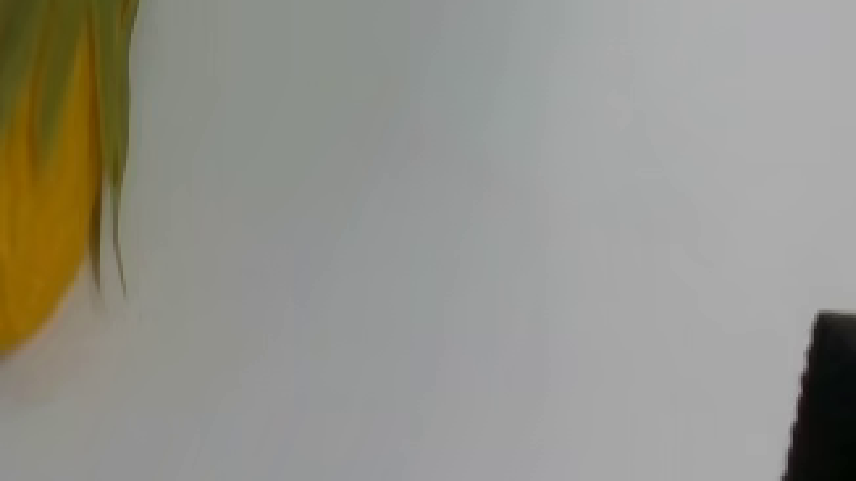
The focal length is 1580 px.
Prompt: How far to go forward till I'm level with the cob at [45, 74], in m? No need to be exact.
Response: About 0.30 meters

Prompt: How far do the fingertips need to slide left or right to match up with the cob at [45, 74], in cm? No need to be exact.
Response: 6 centimeters to the left

